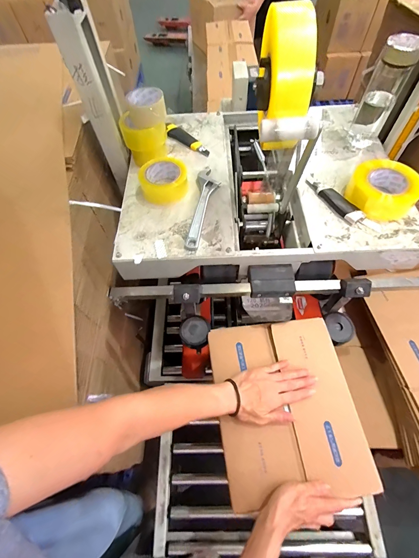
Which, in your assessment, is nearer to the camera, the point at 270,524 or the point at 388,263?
the point at 270,524

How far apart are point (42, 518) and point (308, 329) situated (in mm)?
684

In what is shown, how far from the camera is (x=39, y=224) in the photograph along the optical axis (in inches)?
19.69

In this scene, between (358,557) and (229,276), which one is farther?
(358,557)

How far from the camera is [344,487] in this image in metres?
0.477

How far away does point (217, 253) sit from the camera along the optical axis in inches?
21.99

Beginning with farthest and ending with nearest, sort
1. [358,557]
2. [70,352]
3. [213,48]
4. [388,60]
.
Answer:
[213,48] > [358,557] > [388,60] > [70,352]

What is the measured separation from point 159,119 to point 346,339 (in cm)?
69.3

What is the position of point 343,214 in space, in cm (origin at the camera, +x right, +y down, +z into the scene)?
(30.4, -14.6, 59.7)

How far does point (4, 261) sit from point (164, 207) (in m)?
0.338

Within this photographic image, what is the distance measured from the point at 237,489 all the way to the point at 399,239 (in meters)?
0.597

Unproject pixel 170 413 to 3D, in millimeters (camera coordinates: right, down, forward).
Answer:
(-56, 197, 385)

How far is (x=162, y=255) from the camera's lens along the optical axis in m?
0.562

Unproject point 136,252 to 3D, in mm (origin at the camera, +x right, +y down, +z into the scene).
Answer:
(-160, -58, 577)

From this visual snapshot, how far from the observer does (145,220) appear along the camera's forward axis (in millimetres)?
616

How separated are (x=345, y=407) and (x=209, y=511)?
0.558 m

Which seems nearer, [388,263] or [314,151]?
[388,263]

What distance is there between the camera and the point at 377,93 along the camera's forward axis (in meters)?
0.634

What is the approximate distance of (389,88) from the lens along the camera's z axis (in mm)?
618

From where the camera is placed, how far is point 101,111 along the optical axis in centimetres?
61.5

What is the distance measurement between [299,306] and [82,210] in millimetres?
717

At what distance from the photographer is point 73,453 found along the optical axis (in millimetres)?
263

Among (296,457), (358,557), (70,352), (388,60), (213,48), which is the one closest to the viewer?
(70,352)
